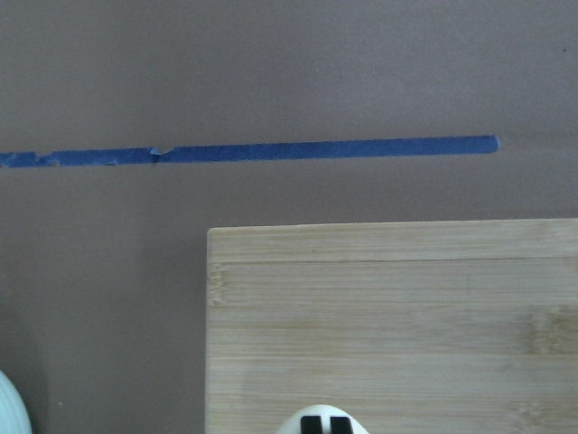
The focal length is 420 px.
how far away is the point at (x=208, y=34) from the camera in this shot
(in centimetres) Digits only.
26.0
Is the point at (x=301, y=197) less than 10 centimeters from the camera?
no
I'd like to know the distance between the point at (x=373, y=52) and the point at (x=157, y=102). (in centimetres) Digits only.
13.4
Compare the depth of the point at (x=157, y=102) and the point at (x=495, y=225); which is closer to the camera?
point at (x=495, y=225)
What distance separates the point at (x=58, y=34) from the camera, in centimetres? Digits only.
27.2
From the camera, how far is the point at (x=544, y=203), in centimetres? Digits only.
22.6
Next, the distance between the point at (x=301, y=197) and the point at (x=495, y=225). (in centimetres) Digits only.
10.3
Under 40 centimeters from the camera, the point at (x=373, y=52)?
yes
